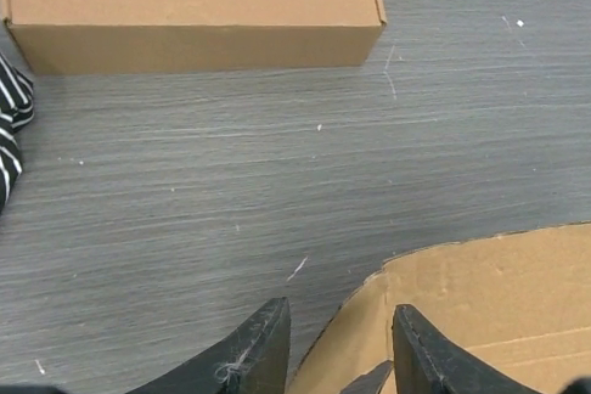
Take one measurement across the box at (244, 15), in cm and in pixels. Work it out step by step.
True size ≈ 25.9 cm
Endpoints: (1, 15), (384, 15)
Size in the image = 384 - 1 = 383 px
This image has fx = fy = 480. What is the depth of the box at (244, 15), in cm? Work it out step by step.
Distance from the camera = focal length × true size / size in the image = 480 × 25.9 / 383 = 32.5 cm
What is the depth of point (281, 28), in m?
0.349
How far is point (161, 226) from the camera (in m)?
0.350
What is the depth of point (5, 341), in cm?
30.7
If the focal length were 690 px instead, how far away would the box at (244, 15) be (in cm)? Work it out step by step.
Distance from the camera = focal length × true size / size in the image = 690 × 25.9 / 383 = 46.7 cm
